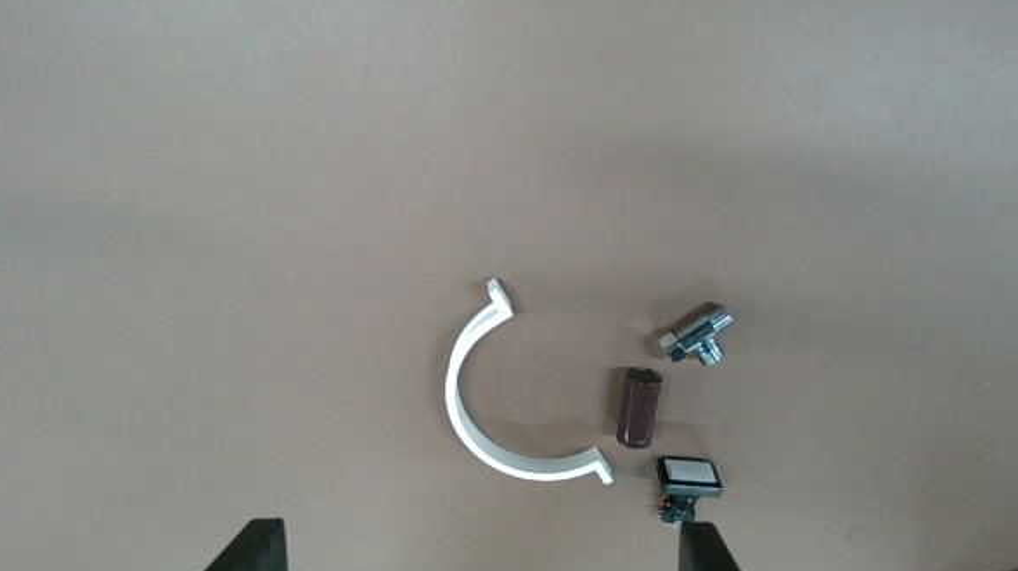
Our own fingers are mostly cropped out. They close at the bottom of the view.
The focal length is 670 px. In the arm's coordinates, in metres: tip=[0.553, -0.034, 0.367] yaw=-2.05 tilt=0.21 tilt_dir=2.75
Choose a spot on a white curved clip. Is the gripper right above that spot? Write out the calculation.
White curved clip: pixel (506, 462)
Where the gripper would land: (500, 246)
Offset right in the image ≈ -0.001 m
Offset up in the image ≈ -0.182 m
Image right, in the arm's axes = (cos(yaw), sin(yaw)) = (cos(-2.05), sin(-2.05)) = (-0.461, -0.887)
Image up, in the arm's axes = (-sin(yaw), cos(yaw)) = (0.887, -0.461)
Move = offset right * image right + offset up * image up = -0.001 * (-0.461, -0.887) + (-0.182) * (0.887, -0.461) = (-0.161, 0.085) m
Target = tip + move = (0.553, -0.034) + (-0.161, 0.085) = (0.392, 0.051) m
Distance to move = sqrt((-0.161)^2 + 0.085^2) = 0.182 m
Lined up (within 0.02 m)? 0.182 >= 0.02, so no
